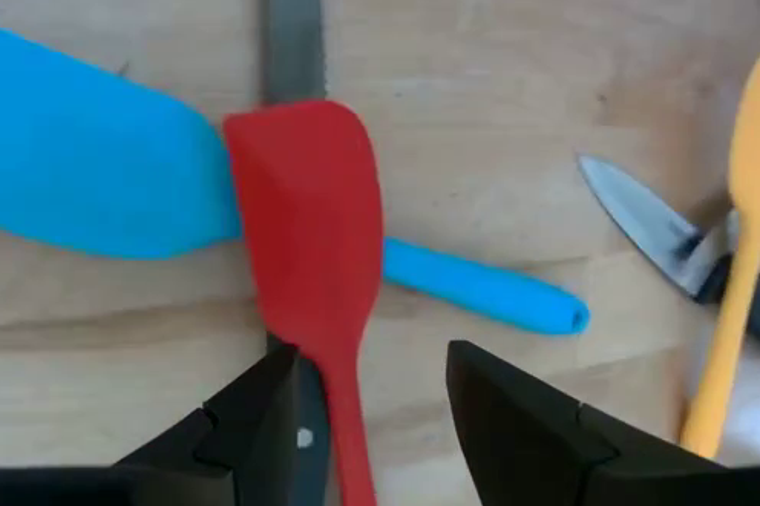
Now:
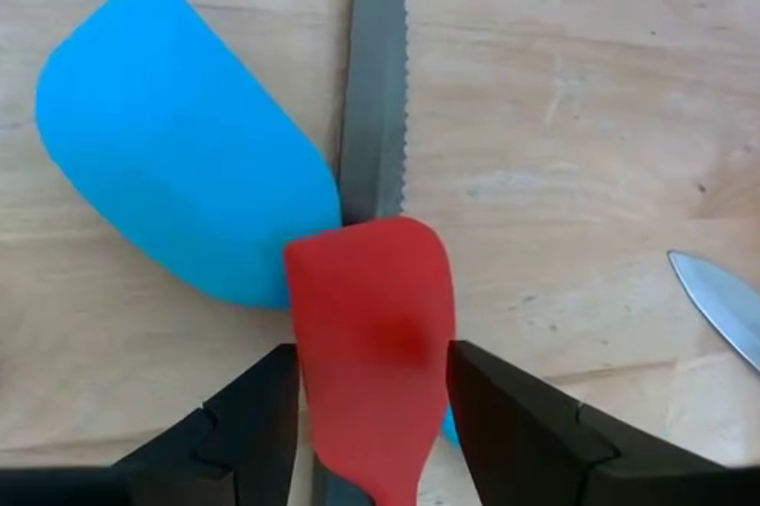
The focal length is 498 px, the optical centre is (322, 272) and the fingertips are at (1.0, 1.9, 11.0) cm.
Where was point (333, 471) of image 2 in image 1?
[281, 340]
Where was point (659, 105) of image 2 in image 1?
[561, 19]
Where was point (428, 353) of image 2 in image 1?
[361, 230]
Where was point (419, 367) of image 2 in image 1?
[353, 241]
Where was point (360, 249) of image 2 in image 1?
[292, 128]
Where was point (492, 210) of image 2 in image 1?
[416, 112]
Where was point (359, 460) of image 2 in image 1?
[303, 328]
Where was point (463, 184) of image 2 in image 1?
[388, 87]
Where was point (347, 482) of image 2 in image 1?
[294, 352]
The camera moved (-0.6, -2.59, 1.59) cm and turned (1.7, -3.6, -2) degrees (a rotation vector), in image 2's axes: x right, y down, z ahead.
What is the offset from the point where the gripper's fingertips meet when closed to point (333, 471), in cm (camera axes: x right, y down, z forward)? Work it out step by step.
In image 1: (281, 340)
Lens distortion: small
Without the rotation = (281, 340) rotated by (-1.7, 3.6, 2) degrees = (310, 354)
Disparity in y = 354 - 471 = -117 px
Pixels from centre = 354 - 272 = 82 px
Depth = (focal length × move down - pixels from centre × move ahead) / disparity = (498 × (-2.59) - 82 × 1.59) / (-117) = (-1289.82 - 130.38) / (-117) = -1420.2 / (-117) = 12.1 cm
Right of the camera = (x - centre x) × depth / focal length = (333 - 322) × 12.1 / 498 = 0.3 cm
Down from the camera = (y - centre y) × depth / focal length = (471 - 272) × 12.1 / 498 = 4.8 cm
Offset = (right, down, depth) - fingertips = (0.3, 4.8, 12.1) - (1.0, 1.9, 11.0) = (-0.7, 2.9, 1.1) cm
Would the fingertips close on that exact spot? no
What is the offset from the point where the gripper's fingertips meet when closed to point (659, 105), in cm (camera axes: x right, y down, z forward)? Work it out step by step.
In image 1: (561, 19)
Lens distortion: small
Without the rotation = (561, 19) rotated by (-1.7, 3.6, 2) degrees = (606, 38)
Disparity in y = 38 - 105 = -67 px
Pixels from centre = 38 - 272 = -234 px
Depth = (focal length × move down - pixels from centre × move ahead) / disparity = (498 × (-2.59) - (-234) × 1.59) / (-67) = (-1289.82 - (-372.06)) / (-67) = -917.76 / (-67) = 13.7 cm
Right of the camera ≈ 9.4 cm
Down from the camera ≈ -4.7 cm
Offset = (right, down, depth) - fingertips = (9.4, -4.7, 13.7) - (1.0, 1.9, 11.0) = (8.4, -6.6, 2.7) cm
Would the fingertips close on that exact spot? no
